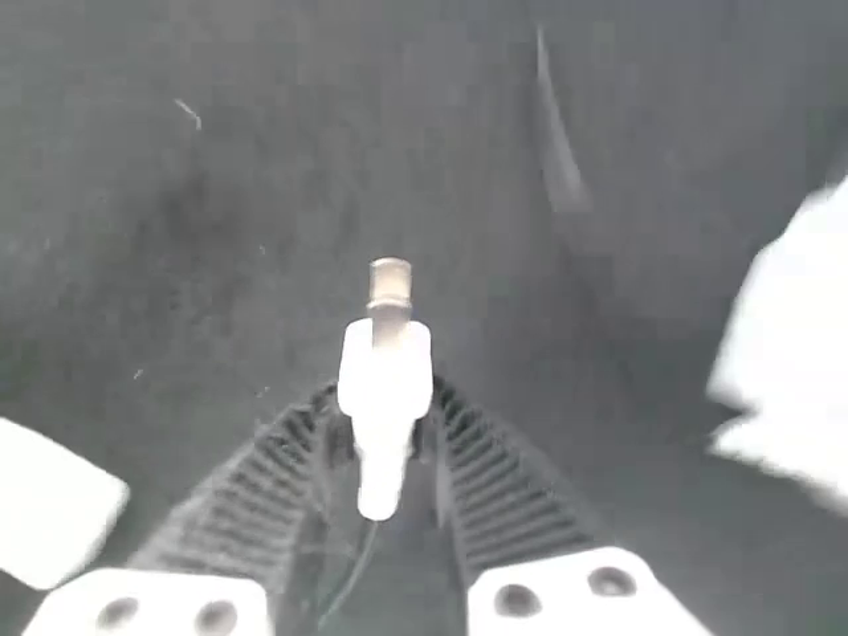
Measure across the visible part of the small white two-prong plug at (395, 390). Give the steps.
Physical size ≈ 1.8 cm
Edges: (337, 390), (432, 390)
Size in pixels = 432 − 337 = 95 px
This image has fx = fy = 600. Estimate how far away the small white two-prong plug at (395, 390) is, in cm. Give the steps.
Depth = focal length × physical size ÷ size in pixels = 600 × 1.8 ÷ 95 = 11.4 cm
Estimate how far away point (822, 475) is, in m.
0.182
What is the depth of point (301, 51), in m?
0.177
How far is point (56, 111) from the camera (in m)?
0.176
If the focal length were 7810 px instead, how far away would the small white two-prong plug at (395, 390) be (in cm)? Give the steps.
Depth = focal length × physical size ÷ size in pixels = 7810 × 1.8 ÷ 95 = 148.0 cm
